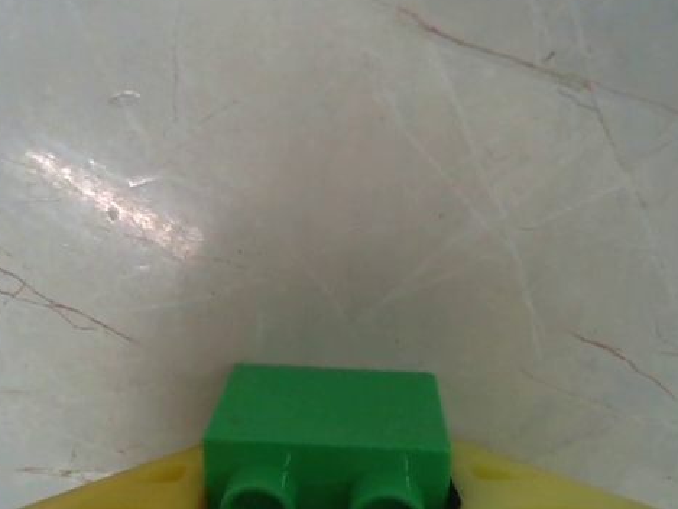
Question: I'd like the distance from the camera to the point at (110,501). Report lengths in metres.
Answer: It's 0.070m away.

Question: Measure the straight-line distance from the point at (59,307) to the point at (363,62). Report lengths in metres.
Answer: About 0.060m.

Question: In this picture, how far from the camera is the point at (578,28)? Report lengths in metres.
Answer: Approximately 0.072m.

